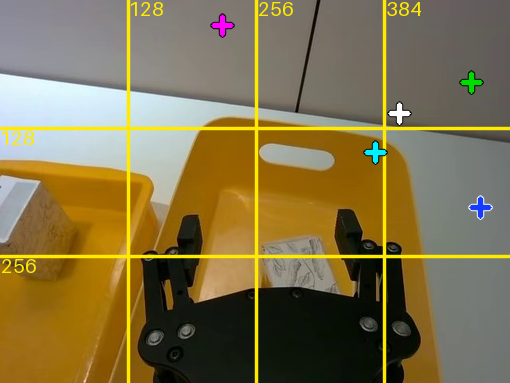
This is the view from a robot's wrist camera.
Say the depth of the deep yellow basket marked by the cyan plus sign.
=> ~12.1 in
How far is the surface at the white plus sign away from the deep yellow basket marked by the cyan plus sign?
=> ~6.5 in
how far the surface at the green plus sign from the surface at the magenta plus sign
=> ~12.0 in
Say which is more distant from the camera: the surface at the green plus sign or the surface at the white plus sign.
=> The surface at the white plus sign
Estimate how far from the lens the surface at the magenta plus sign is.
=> ~14.5 in
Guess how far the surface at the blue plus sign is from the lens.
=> ~16.4 in
